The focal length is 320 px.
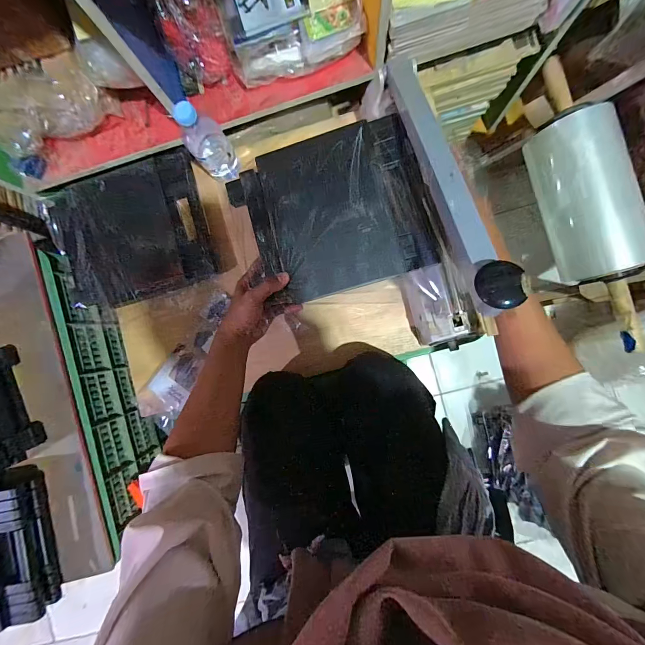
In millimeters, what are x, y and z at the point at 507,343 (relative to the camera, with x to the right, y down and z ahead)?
(210, 24, 363)

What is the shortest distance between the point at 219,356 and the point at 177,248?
232 mm

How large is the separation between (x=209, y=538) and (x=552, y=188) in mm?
740

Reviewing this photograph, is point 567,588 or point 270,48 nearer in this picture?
point 567,588

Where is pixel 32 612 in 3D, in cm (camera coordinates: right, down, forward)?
(-45.0, 45.0, 49.6)

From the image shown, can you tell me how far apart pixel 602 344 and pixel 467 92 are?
562 mm

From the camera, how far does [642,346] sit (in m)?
0.552

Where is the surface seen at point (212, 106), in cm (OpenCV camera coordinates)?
(-17.7, -34.9, 51.6)

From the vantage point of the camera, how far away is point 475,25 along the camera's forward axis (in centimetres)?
42.4

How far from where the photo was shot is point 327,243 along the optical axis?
1.418 feet

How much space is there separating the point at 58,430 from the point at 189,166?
1.653 feet

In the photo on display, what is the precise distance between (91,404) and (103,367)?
0.085 meters

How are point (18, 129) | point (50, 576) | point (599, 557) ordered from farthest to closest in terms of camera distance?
1. point (50, 576)
2. point (18, 129)
3. point (599, 557)

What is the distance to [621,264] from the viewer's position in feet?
1.782

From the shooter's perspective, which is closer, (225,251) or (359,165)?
(359,165)

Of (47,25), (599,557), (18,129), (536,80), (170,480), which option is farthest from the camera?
(536,80)

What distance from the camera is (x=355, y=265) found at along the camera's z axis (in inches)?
17.01

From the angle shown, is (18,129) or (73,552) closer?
(18,129)

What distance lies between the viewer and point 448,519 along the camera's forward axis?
1.238ft

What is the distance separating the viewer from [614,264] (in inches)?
21.55

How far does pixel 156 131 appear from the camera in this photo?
50.4cm

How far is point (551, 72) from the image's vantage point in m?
0.568

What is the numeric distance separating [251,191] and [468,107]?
0.465m
